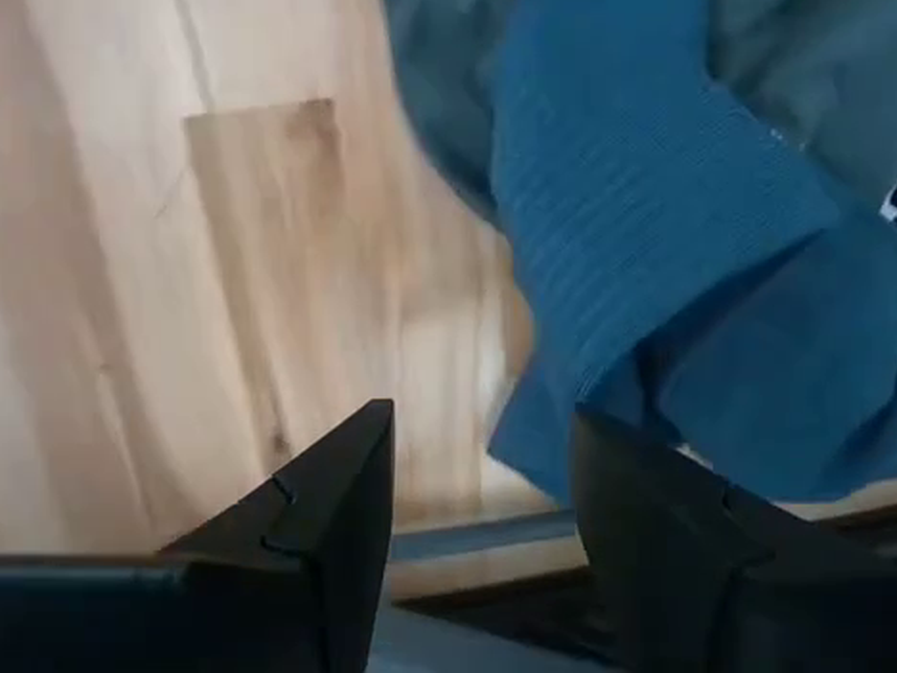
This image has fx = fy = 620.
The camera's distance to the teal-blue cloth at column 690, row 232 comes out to fifteen centimetres.
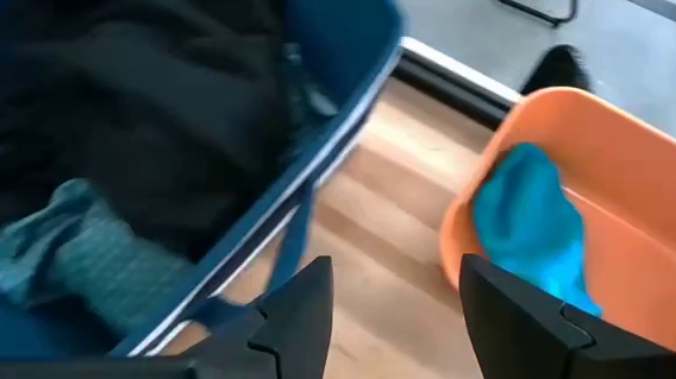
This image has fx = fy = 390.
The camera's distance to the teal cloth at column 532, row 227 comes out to twenty-seven centimetres.
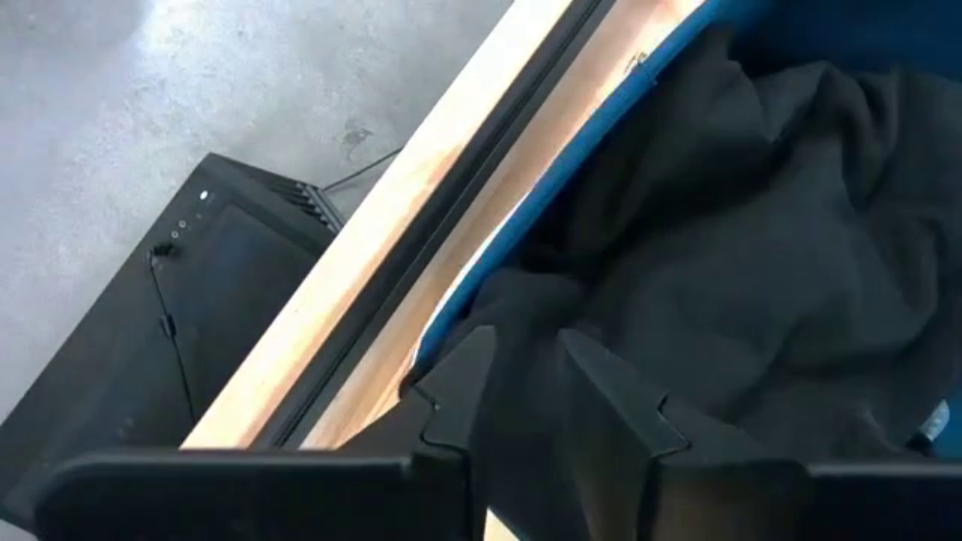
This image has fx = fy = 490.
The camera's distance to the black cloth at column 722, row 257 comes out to sixteen centimetres.
